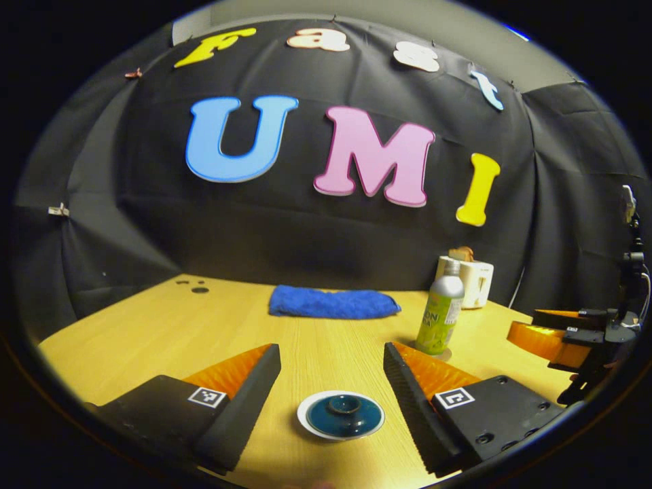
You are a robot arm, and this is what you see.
1. Quick one: depth of pixel (x=288, y=126)? Reply in plain English.
Pixel (x=288, y=126) is at a depth of 0.545 metres.
2. Can you see whether pixel (x=442, y=134) or pixel (x=348, y=334) is farther from the camera? Reply in plain English.
As for pixel (x=442, y=134) and pixel (x=348, y=334), the farther away is pixel (x=442, y=134).
3. Of pixel (x=282, y=356) and pixel (x=483, y=291), which lies nearer to the camera? Reply in plain English.
Between pixel (x=282, y=356) and pixel (x=483, y=291), the one more in the foreground is pixel (x=282, y=356).
4. If I drew a straight line from pixel (x=219, y=221) to pixel (x=282, y=356), how long would it be? Reply in plain English.
From pixel (x=219, y=221) to pixel (x=282, y=356) it is 0.480 metres.
5. Can you tell how much farther the camera is from pixel (x=360, y=273) than from pixel (x=219, y=221)? Reply in plain English.
With pixel (x=219, y=221) set to zero depth, pixel (x=360, y=273) sits at 0.101 metres.
6. how far is pixel (x=483, y=291) from pixel (x=360, y=273) in real life
Reply in plain English.
The estimated distance from pixel (x=483, y=291) to pixel (x=360, y=273) is 0.426 metres.
